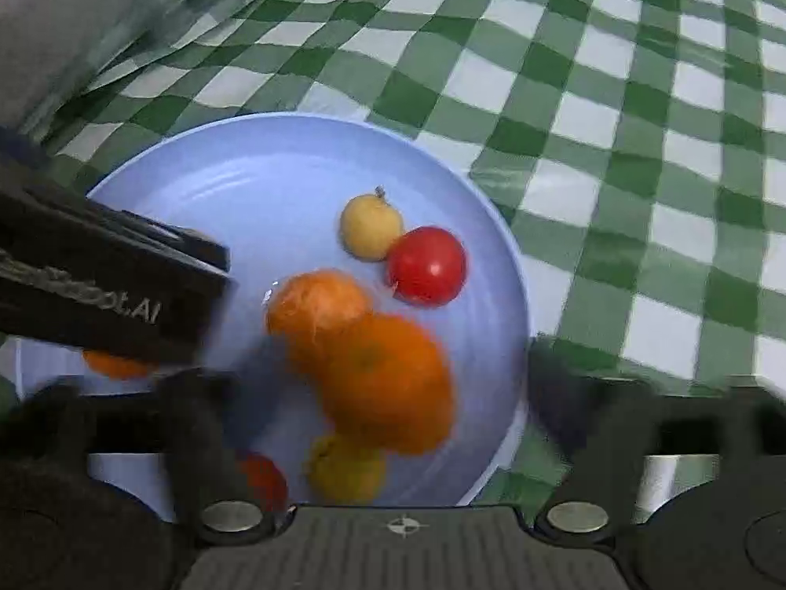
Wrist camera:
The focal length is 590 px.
Quick check: is the yellow fruit near column 370, row 225 narrow enough for fingers that open to 15mm? no
For moving the checked cloth near column 765, row 75 to the tomato near column 427, row 265, state the direction in the image: up or down. down
The tomato near column 427, row 265 is the target. Does the checked cloth near column 765, row 75 need to go farther from the camera or closer to it to reach it? Answer with one word. closer
As the camera sees it, how much left or right, up or down, and forward or back does the yellow fruit near column 370, row 225 need to travel to get to the tomato near column 427, row 265? In mm, please. 22mm right, 15mm down and 15mm back
Taking the yellow fruit near column 370, row 225 as the fixed target, in which direction, right or left, must the checked cloth near column 765, row 75 travel within the frame? left
